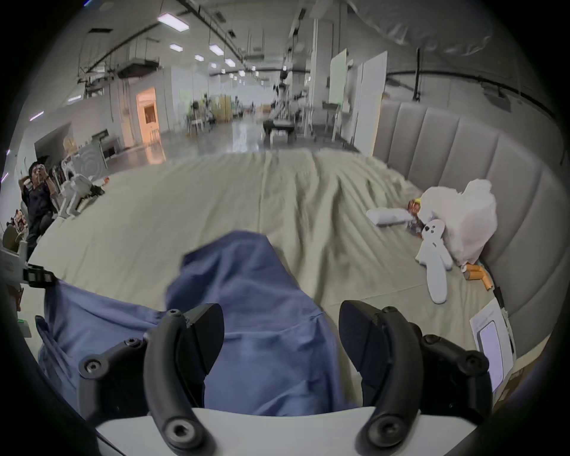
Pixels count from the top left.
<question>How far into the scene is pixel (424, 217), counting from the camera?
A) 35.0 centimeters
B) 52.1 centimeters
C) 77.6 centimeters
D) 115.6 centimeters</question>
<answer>A</answer>
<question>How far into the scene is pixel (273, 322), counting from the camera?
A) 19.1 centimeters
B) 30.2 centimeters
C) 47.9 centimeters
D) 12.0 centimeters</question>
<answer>A</answer>
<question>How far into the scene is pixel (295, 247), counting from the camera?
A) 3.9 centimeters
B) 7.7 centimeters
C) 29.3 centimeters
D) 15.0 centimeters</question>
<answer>C</answer>
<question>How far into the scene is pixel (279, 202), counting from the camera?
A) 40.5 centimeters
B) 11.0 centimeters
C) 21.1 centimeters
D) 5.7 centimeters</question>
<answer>A</answer>
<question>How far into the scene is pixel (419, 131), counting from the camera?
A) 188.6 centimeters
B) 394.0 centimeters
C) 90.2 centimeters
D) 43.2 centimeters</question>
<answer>D</answer>
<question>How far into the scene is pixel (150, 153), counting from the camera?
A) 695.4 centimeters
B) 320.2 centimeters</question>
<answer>B</answer>
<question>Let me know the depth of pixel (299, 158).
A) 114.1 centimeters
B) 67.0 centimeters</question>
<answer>B</answer>
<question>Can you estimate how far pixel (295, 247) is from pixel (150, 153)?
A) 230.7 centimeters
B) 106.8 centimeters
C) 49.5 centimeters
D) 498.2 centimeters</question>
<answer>D</answer>
